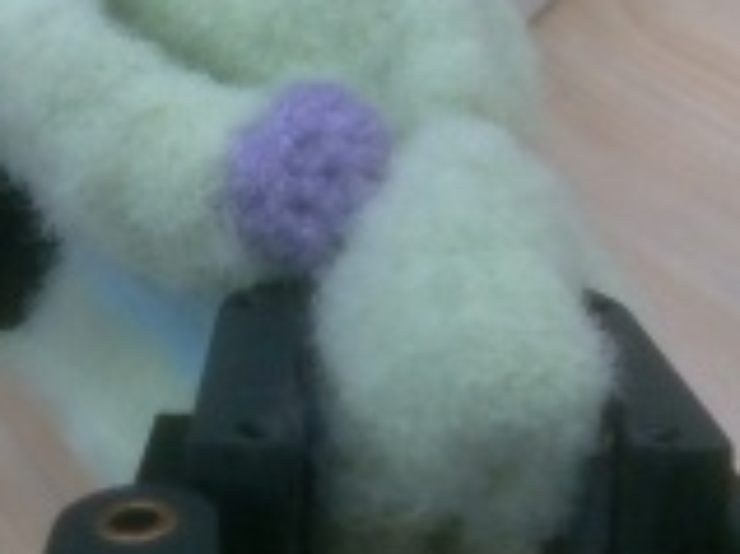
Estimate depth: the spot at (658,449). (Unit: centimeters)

Its depth is about 7.4 cm.

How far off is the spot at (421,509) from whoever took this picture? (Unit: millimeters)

Maybe 81 mm.

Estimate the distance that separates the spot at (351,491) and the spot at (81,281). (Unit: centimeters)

5.1 cm

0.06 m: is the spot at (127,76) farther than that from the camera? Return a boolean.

true

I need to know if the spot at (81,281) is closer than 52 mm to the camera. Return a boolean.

false

